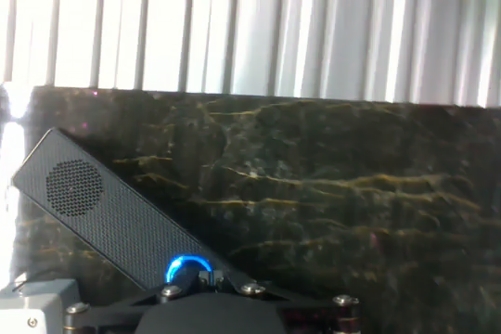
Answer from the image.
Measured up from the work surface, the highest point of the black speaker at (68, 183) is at 2.4 inches.
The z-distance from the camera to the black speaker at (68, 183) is 12.6 inches.
